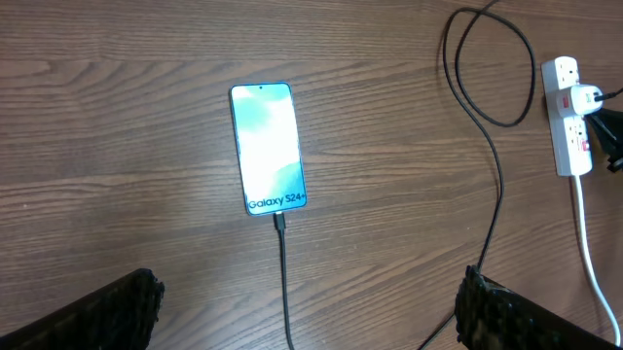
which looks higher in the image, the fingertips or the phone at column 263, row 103 the phone at column 263, row 103
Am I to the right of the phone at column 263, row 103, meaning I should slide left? yes
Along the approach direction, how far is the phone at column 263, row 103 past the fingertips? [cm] 31.3 centimetres
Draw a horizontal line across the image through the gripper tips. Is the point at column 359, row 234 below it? no
